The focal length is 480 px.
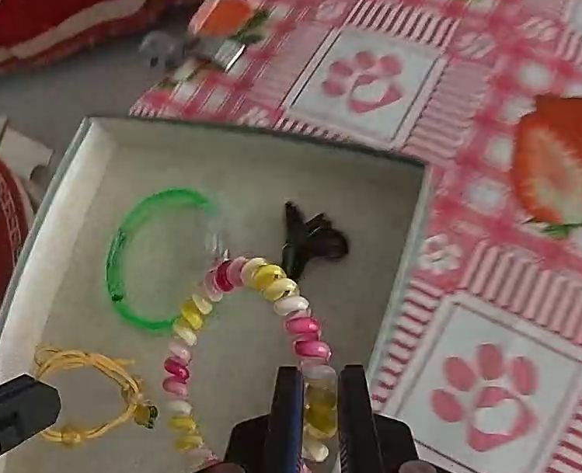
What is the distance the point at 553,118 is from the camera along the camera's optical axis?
0.702 ft

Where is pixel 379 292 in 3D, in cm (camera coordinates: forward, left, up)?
(20.8, -3.9, -2.5)

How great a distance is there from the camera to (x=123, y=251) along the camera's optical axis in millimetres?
259

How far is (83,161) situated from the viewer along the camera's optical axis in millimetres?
279

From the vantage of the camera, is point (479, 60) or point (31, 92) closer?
point (479, 60)

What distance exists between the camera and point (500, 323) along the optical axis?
192 millimetres

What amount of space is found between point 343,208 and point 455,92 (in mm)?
91

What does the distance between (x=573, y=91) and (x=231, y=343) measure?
8.68 inches

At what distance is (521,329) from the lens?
0.188 m

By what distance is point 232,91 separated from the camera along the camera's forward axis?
29.0 centimetres

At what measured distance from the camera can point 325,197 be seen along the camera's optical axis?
9.10 inches

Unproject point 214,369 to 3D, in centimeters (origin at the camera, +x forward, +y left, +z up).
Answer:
(22.1, 3.7, -6.3)

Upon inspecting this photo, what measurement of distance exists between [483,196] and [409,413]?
107 millimetres

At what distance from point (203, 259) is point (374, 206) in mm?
89

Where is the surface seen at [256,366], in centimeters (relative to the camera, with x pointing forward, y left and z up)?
(21.5, 1.6, -6.0)

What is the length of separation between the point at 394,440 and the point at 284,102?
0.729ft

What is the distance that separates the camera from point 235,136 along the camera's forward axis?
0.772 ft

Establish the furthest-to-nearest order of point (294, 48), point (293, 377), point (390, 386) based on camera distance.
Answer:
point (294, 48) > point (390, 386) > point (293, 377)

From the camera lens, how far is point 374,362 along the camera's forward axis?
170 millimetres

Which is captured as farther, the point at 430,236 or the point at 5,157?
the point at 5,157

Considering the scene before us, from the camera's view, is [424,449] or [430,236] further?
[430,236]

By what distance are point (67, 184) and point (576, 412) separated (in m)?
0.300

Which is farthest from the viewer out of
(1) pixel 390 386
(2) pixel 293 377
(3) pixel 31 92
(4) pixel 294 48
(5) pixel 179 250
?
(3) pixel 31 92
